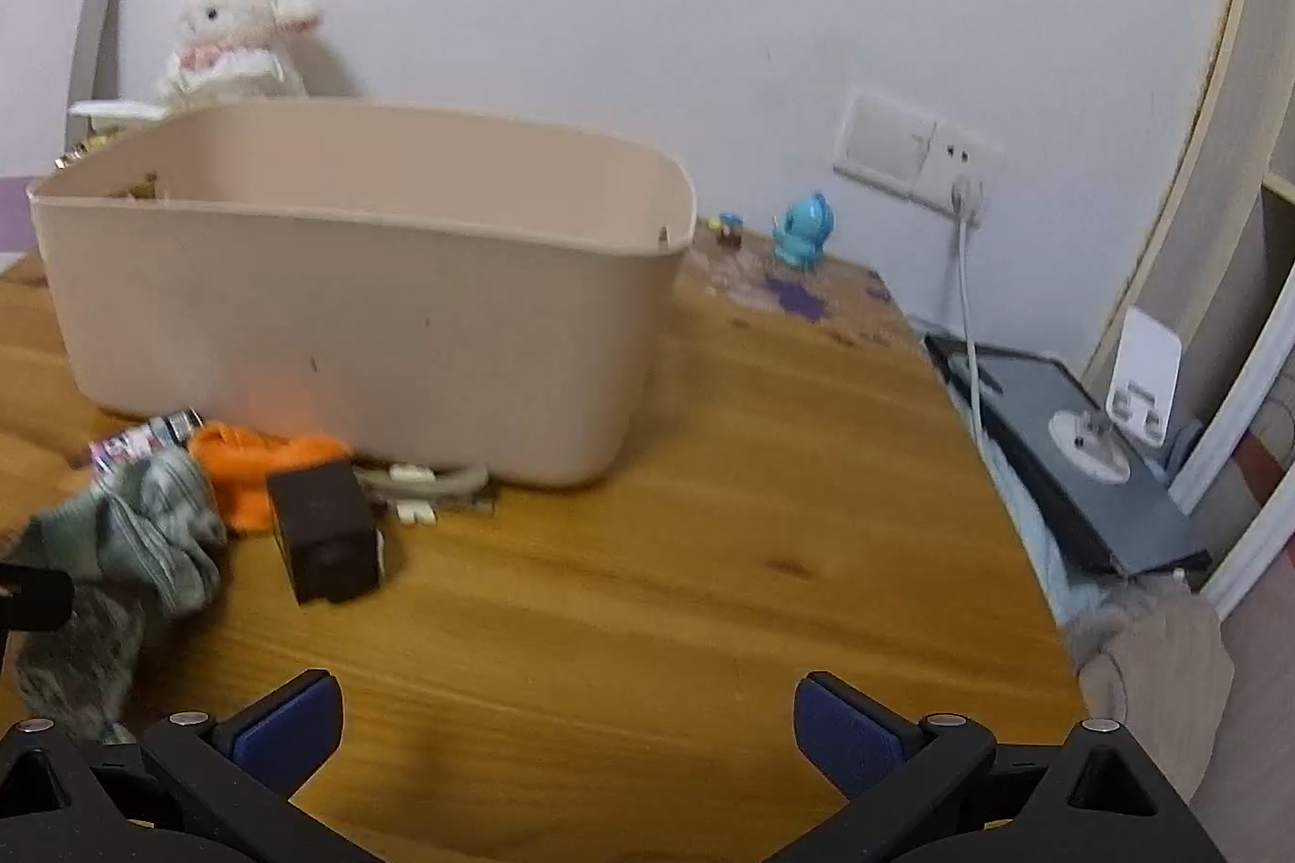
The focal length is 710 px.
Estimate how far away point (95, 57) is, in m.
0.522
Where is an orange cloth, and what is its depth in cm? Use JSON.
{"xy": [237, 458], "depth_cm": 25.6}
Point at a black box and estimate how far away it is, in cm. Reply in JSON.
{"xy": [326, 530], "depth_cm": 23.1}
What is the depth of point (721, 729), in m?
0.238
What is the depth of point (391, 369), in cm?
25.8
